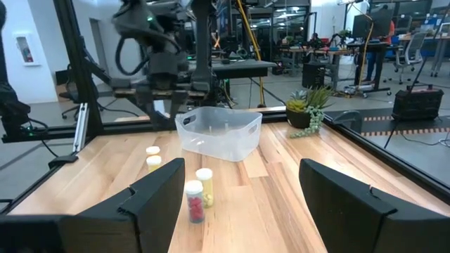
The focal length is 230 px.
Query: Distance the end effector must still advance to come level with the round white bottle cap near (152, 150)? Measure in cm.
Result: Projected onto the approach axis, the distance from the fingertips to the round white bottle cap near (152, 150) comes to 31.8 cm.
Query: The gripper needs to line up with the round white bottle cap near (152, 150); what side-to-side move does that take? Measure in cm.
Result: Taken left-right from the claw, the round white bottle cap near (152, 150) is located 15.4 cm left.
